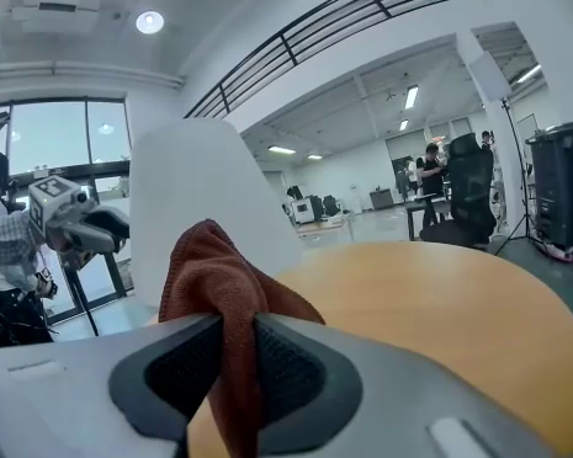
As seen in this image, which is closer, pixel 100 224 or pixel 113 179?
pixel 100 224

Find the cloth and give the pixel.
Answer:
(213, 271)

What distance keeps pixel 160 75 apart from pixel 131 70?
29.63 inches

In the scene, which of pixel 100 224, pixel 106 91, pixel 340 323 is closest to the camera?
pixel 100 224

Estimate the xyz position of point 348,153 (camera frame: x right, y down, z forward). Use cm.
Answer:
(205.5, -240.7, 582.1)

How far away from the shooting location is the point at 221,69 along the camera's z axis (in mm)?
2801

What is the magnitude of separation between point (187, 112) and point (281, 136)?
225.1 centimetres

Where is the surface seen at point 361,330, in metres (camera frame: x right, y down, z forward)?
(0.140, 0.180, 0.313)

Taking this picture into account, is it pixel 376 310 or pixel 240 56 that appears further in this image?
pixel 240 56

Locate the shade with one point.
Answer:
(202, 179)

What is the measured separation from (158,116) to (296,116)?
3.134m

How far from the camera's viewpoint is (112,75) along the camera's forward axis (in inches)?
83.91

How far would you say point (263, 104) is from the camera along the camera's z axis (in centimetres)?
251.2

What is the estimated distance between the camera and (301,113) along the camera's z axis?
9.946 ft

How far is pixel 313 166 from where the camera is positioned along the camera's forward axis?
6.267 metres

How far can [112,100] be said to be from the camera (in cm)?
242.2

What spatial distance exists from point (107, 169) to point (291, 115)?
364.9 cm

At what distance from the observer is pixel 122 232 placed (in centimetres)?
22.4

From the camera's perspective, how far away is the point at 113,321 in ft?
5.397
